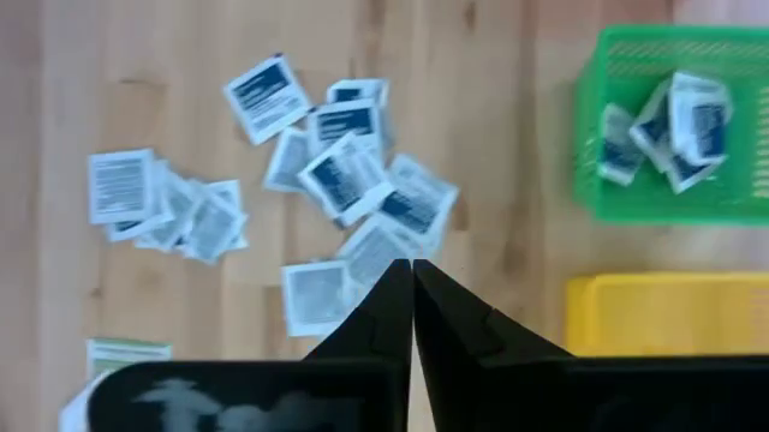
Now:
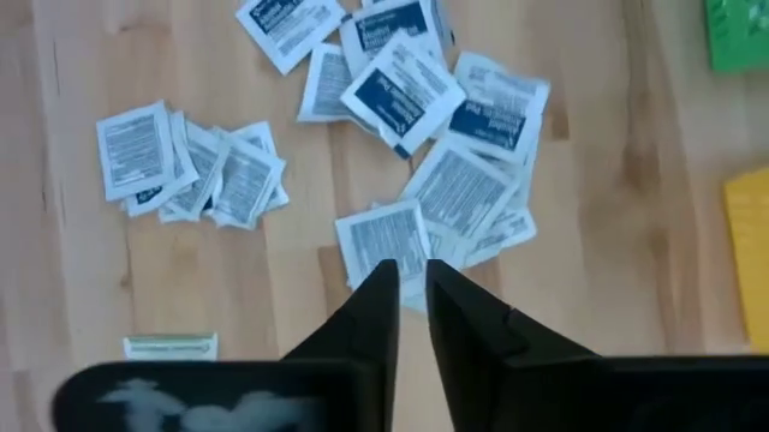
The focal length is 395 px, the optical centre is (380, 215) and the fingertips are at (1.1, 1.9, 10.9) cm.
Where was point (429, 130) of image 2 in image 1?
[363, 210]
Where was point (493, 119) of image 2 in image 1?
[412, 208]
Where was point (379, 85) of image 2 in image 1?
[328, 170]
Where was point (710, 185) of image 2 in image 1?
[558, 280]
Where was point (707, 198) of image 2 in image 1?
[554, 290]
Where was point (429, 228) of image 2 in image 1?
[352, 285]
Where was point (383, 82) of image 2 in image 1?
[332, 168]
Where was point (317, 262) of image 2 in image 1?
[262, 297]
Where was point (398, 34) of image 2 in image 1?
[351, 131]
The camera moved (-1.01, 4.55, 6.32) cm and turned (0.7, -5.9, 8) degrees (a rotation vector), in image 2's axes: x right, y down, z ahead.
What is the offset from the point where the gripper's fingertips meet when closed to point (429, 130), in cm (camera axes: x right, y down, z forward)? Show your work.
Same point in image 1: (363, 210)
Lens distortion: small
Corrected for the turn = (363, 210) rotated by (-0.7, 5.9, -8) degrees = (403, 214)
Parallax in y = 214 − 130 = 84 px
Pixels from centre = 214 − 215 = -1 px
Depth = (focal length × move down − pixels from centre × move ahead) / parallax = (395 × 4.55 − (-1) × 6.32) / 84 = (1797.25 − (-6.32)) / 84 = 1803.57 / 84 = 21.5 cm
Right of the camera = (x − centre x) × depth / focal length = (429 − 380) × 21.5 / 395 = 2.7 cm
Down from the camera = (y − centre y) × depth / focal length = (130 − 215) × 21.5 / 395 = -4.6 cm
From the fingertips = (right, down, depth) − fingertips = (2.7, -4.6, 21.5) − (1.1, 1.9, 10.9) = (1.6, -6.5, 10.6) cm
If I closed now, would that point be between the fingertips? no
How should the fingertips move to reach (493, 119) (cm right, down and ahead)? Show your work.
Same point in image 1: (412, 208)
Lens distortion: small
Corrected for the turn = (412, 208) rotated by (-0.7, 5.9, -8) degrees = (452, 205)
Parallax in y = 205 − 119 = 86 px
Pixels from centre = 205 − 215 = -10 px
Depth = (focal length × move down − pixels from centre × move ahead) / parallax = (395 × 4.55 − (-10) × 6.32) / 86 = (1797.25 − (-63.2)) / 86 = 1860.45 / 86 = 21.6 cm
Right of the camera = (x − centre x) × depth / focal length = (493 − 380) × 21.6 / 395 = 6.2 cm
Down from the camera = (y − centre y) × depth / focal length = (119 − 215) × 21.6 / 395 = -5.2 cm
From the fingertips = (right, down, depth) − fingertips = (6.2, -5.2, 21.6) − (1.1, 1.9, 10.9) = (5.1, -7.1, 10.7) cm
If I closed now, would that point be between the fingertips? no
